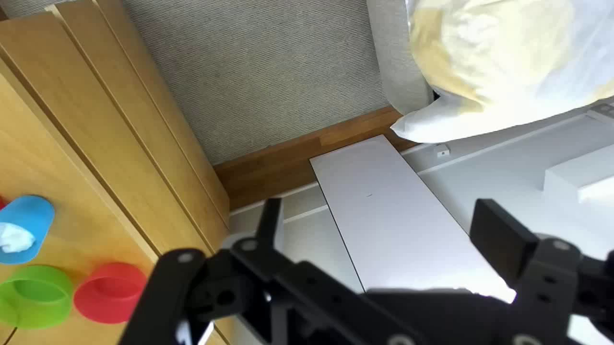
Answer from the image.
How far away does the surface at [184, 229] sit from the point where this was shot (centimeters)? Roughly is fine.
87
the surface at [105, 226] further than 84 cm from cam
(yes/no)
No
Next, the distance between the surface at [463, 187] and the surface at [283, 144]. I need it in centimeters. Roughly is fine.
70
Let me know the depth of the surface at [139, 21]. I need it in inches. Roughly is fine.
44
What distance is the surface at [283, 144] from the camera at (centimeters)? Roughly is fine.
144
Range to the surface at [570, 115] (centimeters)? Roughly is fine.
142
